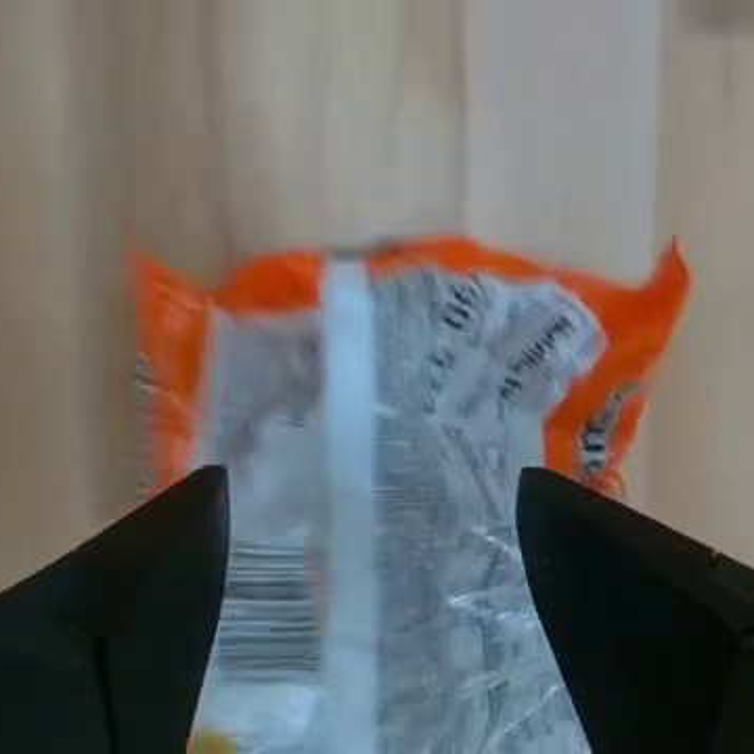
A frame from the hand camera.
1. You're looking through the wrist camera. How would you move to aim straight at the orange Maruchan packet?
8 millimetres right; 13 millimetres up
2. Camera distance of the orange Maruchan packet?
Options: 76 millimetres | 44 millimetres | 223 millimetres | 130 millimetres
130 millimetres
